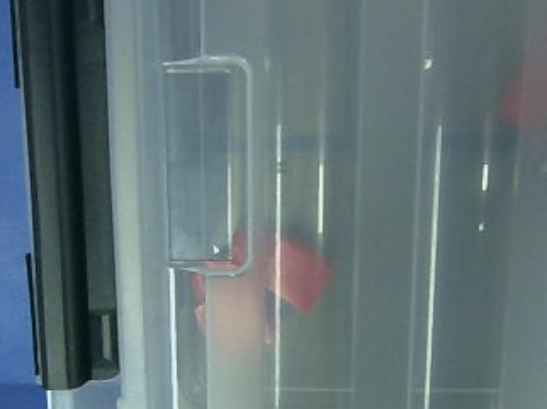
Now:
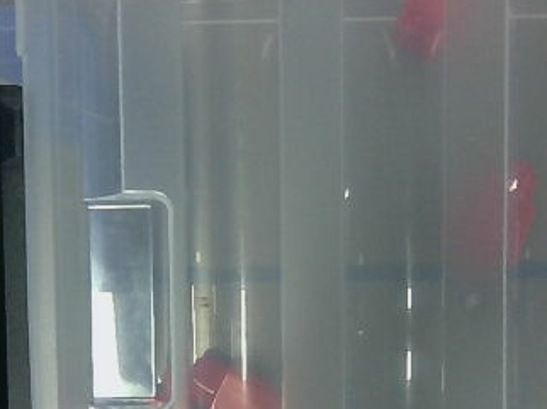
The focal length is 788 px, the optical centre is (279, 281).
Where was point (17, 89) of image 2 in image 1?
out of view
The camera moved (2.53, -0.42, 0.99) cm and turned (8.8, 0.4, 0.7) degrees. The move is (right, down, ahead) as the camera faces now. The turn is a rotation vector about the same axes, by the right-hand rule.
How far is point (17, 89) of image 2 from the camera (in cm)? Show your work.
Match in image 1: out of view, so can't triangulate
Depth ≈ 29.6 cm
